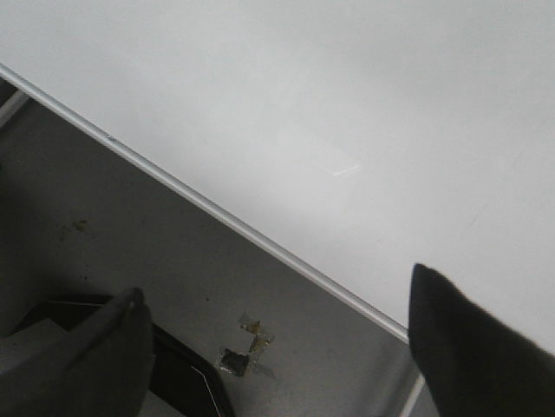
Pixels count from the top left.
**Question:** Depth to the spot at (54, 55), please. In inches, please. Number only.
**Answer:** 17.7

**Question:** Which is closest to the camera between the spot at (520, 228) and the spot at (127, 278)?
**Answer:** spot at (520, 228)

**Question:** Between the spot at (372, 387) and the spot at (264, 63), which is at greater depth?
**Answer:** spot at (372, 387)

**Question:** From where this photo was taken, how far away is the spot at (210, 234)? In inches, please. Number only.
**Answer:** 45.4

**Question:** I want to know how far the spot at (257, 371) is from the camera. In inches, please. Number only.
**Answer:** 42.1

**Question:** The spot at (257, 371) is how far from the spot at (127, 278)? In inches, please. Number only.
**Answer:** 16.0

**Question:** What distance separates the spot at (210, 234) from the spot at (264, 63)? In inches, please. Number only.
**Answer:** 33.2

